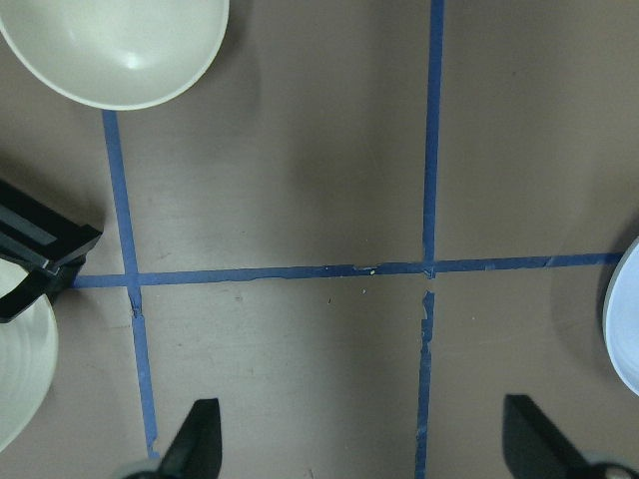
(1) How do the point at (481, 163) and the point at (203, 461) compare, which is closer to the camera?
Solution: The point at (203, 461)
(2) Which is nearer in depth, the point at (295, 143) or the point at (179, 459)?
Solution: The point at (179, 459)
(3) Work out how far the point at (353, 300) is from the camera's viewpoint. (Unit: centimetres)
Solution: About 38.8cm
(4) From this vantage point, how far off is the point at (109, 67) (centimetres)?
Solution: About 31.3cm
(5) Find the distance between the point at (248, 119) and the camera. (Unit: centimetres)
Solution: About 34.5cm
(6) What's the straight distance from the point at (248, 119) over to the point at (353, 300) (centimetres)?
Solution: About 16.9cm
